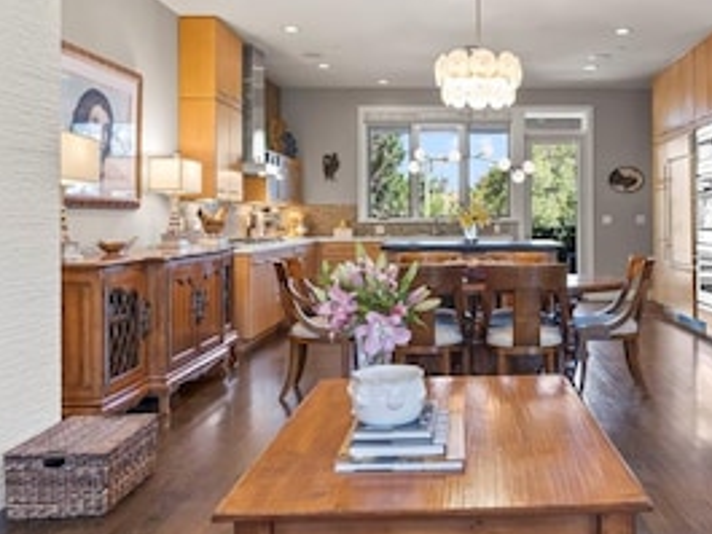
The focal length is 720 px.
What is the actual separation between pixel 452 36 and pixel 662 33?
2092 mm

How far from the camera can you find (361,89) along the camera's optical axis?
9860mm

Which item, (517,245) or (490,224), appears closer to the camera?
(517,245)

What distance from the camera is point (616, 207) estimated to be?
955 centimetres

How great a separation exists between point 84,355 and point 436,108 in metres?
6.68

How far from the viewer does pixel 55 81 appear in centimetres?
350

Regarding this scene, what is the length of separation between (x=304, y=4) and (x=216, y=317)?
8.80ft

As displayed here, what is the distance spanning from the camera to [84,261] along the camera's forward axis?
13.9ft

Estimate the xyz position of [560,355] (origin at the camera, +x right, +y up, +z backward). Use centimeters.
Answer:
(132, -55, -443)

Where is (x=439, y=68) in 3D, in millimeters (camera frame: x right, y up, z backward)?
(633, 1465, -5110)

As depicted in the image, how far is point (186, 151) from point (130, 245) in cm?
156

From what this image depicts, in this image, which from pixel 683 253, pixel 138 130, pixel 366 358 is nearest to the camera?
pixel 366 358

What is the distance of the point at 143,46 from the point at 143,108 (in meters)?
0.50

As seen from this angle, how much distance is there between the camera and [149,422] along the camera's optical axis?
3.60 metres

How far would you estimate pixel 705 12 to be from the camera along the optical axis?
18.8 feet

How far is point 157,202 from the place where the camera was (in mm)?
6213

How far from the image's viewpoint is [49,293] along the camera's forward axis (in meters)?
3.59

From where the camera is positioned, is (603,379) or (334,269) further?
(603,379)

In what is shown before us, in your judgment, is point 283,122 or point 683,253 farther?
point 283,122

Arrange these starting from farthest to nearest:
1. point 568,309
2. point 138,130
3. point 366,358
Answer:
1. point 138,130
2. point 568,309
3. point 366,358

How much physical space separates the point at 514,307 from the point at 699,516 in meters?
1.68

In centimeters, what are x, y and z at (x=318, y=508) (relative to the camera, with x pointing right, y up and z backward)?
(-7, -56, -180)

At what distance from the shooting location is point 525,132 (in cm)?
978
